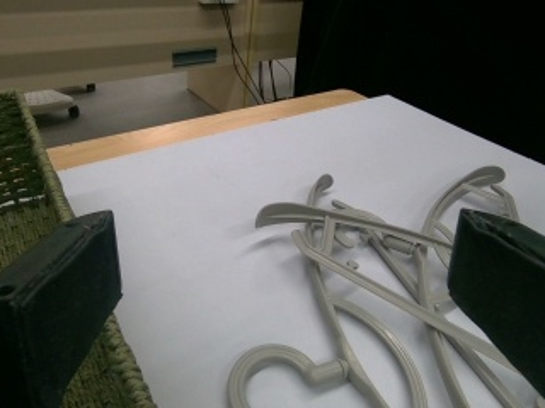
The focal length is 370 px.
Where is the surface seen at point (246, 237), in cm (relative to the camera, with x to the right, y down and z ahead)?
(-2.7, 3.3, 36.3)

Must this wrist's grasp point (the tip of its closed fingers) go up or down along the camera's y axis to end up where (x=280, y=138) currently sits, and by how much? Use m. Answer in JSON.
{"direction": "up", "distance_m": 0.102}

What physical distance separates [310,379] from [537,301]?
0.207m

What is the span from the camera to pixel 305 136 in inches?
21.72

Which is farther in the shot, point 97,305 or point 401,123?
point 401,123

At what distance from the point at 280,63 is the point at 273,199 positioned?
5.936 feet

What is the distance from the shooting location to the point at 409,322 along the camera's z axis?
30.7cm

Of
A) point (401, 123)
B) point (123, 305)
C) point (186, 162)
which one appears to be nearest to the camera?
point (123, 305)

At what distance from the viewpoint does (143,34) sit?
1382 millimetres

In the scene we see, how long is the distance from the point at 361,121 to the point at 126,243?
1.417 ft

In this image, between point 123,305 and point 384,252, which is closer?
point 123,305

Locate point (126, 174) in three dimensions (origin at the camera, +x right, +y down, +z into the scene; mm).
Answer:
(-171, -35, 423)

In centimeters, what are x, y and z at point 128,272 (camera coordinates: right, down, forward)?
(-12.3, 5.9, 30.8)

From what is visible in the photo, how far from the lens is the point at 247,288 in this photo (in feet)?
1.027

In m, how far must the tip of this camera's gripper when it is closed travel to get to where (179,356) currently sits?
0.187

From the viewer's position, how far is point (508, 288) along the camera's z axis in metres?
0.077

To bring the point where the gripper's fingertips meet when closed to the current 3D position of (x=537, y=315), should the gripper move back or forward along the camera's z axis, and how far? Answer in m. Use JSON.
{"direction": "back", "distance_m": 0.043}

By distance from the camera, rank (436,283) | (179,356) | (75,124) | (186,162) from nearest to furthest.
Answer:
1. (179,356)
2. (436,283)
3. (186,162)
4. (75,124)

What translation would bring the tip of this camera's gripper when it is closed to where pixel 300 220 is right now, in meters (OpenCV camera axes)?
(0.027, 0.009, 0.264)

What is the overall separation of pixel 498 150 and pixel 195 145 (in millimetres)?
454

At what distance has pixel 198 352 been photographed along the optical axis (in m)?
0.260

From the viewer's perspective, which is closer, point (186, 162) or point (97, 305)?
point (97, 305)

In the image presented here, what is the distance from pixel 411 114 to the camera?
0.664 m

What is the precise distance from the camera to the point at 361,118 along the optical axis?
0.627 metres

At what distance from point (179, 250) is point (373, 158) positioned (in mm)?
310

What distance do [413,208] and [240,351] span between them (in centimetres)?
26.9

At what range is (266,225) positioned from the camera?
373 mm
